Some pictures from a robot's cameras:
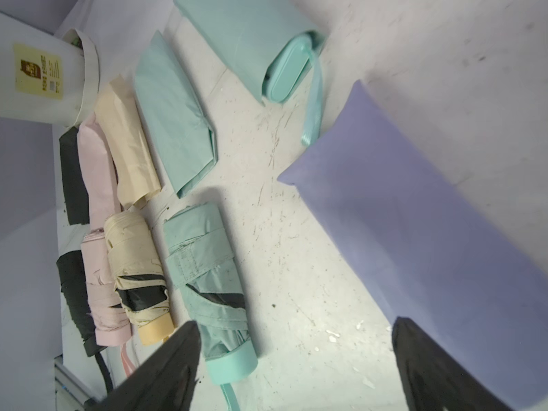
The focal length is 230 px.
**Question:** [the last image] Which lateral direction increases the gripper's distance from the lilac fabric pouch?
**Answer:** Left

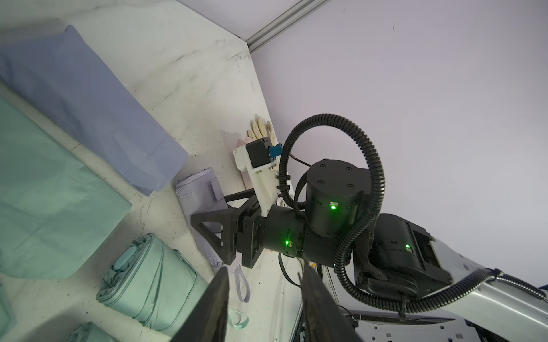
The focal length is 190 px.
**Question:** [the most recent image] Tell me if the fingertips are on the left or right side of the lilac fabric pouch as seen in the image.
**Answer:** Right

